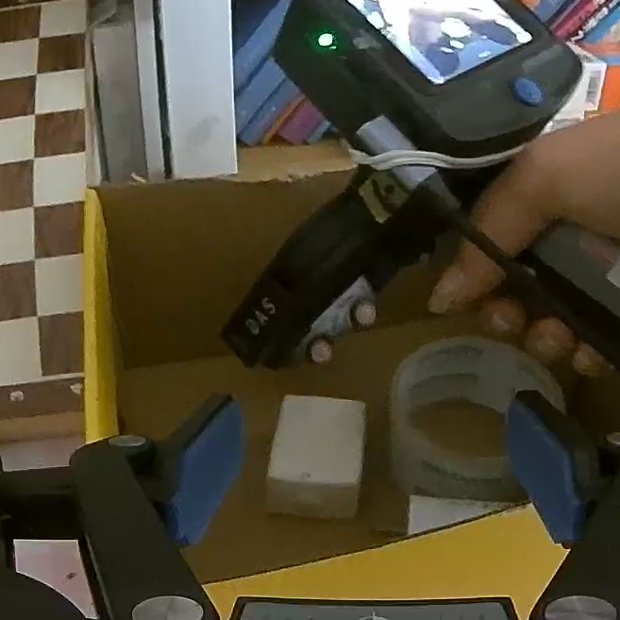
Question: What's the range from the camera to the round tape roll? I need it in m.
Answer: 0.352 m

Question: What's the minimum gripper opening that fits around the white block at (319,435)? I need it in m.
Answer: 0.040 m

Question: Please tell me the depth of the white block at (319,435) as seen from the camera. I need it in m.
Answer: 0.307 m

